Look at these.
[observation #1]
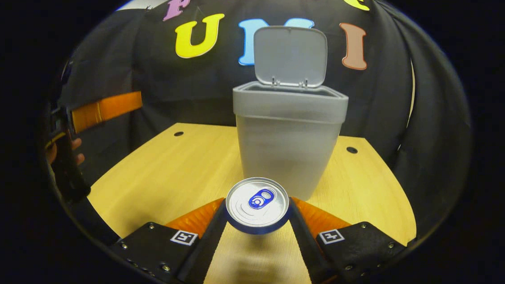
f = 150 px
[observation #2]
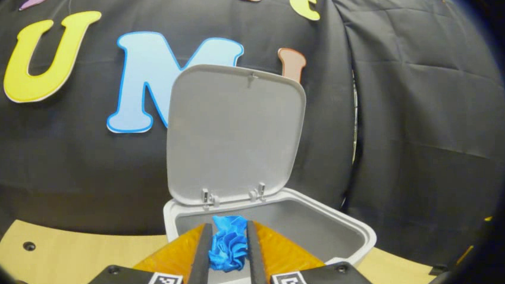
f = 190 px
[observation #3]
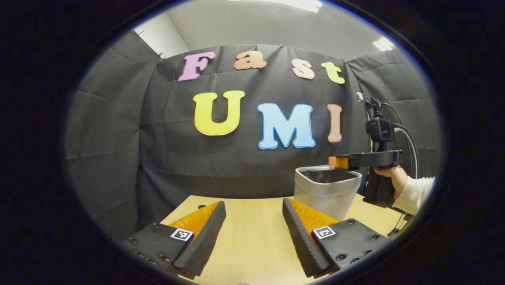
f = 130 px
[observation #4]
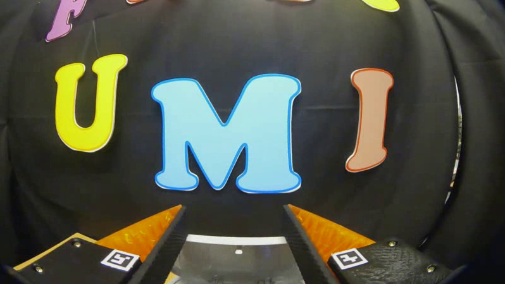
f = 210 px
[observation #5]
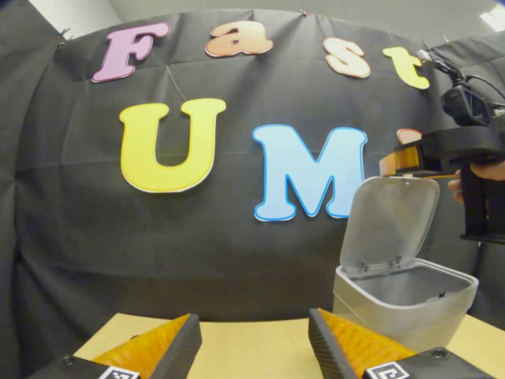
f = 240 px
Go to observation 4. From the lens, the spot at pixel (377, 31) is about forty centimetres away.
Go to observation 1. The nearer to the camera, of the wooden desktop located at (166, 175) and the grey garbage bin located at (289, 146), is the grey garbage bin.
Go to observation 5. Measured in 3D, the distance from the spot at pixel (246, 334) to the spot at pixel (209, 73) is ninety-seven centimetres.
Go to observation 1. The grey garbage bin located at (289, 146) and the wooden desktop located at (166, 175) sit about forty centimetres from each other.
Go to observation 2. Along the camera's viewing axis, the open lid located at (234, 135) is twenty-seven centimetres out.
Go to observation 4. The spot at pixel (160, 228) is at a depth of eleven centimetres.
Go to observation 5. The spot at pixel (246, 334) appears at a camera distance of fifty-nine centimetres.
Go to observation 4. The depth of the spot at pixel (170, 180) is forty-four centimetres.
